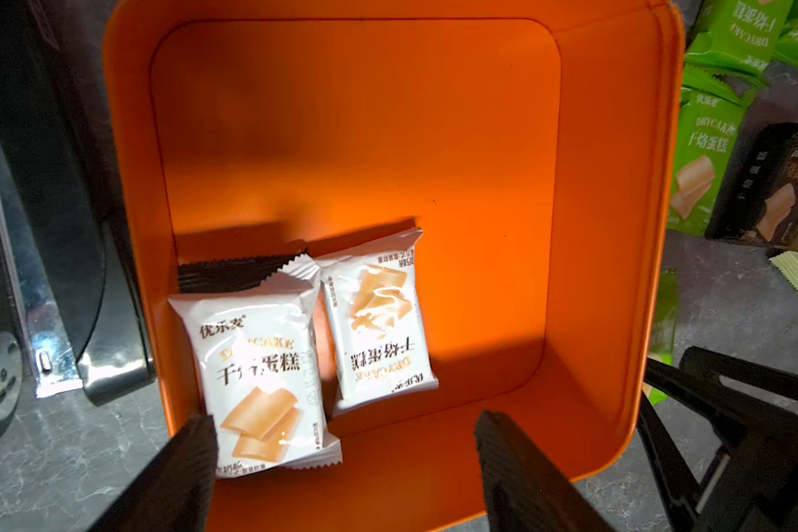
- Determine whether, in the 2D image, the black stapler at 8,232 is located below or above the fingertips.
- Above
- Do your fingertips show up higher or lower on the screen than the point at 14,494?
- Higher
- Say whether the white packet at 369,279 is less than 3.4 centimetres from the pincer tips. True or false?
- False
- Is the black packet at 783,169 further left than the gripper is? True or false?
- False
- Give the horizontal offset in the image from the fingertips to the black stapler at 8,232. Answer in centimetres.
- 10.9 centimetres to the left
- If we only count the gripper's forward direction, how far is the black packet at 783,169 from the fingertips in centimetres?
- 14.5 centimetres
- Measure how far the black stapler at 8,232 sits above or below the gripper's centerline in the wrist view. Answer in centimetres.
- 2.7 centimetres up
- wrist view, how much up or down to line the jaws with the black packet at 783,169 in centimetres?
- 1.0 centimetres up
